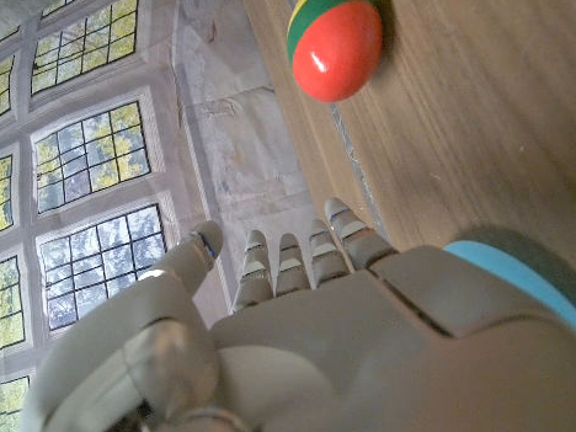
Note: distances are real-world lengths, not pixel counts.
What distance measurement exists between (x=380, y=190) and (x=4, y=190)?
0.784 metres

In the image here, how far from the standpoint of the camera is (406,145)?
0.646 feet

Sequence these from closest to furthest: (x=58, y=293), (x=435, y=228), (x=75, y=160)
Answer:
(x=435, y=228) → (x=58, y=293) → (x=75, y=160)

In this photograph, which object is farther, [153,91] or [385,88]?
[153,91]

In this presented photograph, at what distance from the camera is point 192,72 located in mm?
589

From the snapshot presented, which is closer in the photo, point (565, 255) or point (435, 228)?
point (565, 255)

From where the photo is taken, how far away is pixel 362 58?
0.550 ft

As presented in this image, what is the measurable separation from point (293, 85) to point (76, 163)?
48.9 cm

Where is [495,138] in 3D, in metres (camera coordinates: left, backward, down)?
(-0.087, -0.134, -0.030)

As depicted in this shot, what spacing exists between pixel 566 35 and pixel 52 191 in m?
0.740

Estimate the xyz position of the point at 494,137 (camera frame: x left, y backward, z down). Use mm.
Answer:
(-87, -134, -31)

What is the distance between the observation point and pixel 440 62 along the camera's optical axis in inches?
5.86

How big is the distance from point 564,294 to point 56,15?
103.8 cm

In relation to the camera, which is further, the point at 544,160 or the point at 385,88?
the point at 385,88

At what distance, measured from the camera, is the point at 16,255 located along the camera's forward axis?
20.02 inches

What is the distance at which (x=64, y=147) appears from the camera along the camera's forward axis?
0.551 metres

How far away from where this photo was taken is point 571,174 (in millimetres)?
111

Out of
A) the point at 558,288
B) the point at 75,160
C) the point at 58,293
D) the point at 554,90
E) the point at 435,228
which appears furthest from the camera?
the point at 75,160

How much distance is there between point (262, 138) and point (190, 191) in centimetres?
18.0

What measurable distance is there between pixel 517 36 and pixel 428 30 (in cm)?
4.6

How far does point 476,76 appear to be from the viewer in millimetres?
133

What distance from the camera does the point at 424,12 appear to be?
0.149 meters

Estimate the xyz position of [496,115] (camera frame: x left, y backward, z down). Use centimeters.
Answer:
(-8.5, -13.0, -3.8)
